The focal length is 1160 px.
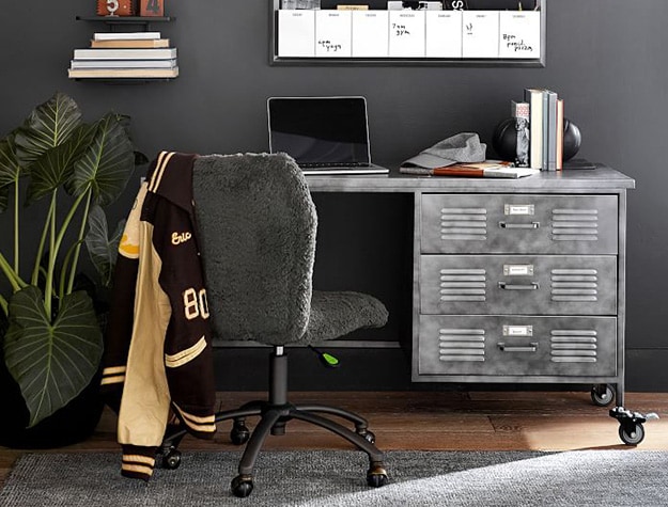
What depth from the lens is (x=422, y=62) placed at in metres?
3.85

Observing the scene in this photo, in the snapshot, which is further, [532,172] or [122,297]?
[532,172]

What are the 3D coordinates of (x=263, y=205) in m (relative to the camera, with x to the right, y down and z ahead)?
(-0.17, -0.12, 2.85)

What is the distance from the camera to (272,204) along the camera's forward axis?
112 inches

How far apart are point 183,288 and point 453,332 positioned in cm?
95

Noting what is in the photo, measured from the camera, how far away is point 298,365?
3.98 metres

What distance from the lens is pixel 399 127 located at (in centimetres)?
390

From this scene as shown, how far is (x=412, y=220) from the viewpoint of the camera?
11.6 feet

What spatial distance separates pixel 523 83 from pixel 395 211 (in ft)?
1.98

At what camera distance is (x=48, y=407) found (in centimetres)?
303

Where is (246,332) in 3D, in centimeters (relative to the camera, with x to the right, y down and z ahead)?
(-22, 20, 297)

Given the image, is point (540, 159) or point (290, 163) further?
point (540, 159)

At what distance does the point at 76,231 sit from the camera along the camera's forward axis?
3902mm

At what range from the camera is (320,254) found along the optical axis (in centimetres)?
396

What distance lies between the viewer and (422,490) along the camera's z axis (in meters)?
3.03

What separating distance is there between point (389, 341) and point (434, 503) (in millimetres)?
1095

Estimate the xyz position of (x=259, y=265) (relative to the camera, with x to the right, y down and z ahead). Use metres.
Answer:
(-0.19, 0.03, 2.90)

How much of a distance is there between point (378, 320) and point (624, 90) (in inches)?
51.4

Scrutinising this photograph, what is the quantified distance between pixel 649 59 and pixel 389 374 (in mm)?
1371

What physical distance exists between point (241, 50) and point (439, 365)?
125 centimetres

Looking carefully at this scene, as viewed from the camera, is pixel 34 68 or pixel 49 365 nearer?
pixel 49 365
